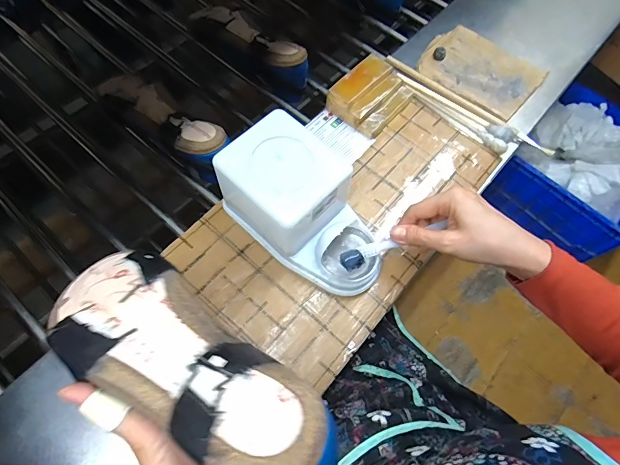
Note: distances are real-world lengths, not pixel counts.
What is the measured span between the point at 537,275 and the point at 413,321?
36.14 inches

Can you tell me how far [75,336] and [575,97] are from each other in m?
1.552

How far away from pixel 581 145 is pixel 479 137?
2.801 ft

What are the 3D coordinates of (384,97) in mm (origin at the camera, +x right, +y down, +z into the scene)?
(102, -185, 507)

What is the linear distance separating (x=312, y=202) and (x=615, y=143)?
1.197 meters

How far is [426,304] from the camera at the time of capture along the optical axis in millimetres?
1235

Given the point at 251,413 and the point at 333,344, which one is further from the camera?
the point at 333,344

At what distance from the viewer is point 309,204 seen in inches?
13.57

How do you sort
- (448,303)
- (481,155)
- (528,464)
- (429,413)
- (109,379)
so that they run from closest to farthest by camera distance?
(528,464), (109,379), (429,413), (481,155), (448,303)

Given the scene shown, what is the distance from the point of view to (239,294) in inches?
16.11

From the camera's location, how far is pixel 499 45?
2.028 ft

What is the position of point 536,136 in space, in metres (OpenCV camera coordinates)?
(0.684, -0.290, 1.120)

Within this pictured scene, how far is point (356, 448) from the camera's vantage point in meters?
0.353

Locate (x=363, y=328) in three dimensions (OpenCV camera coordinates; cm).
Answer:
(5.8, 10.4, 40.1)

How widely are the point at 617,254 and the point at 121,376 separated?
1623mm

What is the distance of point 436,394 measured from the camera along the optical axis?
0.446 metres

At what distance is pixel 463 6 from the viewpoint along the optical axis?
0.650 m

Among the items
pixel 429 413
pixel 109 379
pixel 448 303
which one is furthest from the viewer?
pixel 448 303

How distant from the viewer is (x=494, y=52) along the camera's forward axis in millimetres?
592

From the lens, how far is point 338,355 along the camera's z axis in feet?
1.271

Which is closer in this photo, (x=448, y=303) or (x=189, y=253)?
(x=189, y=253)

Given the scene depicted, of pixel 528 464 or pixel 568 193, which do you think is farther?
pixel 568 193

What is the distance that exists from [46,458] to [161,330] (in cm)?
25.2
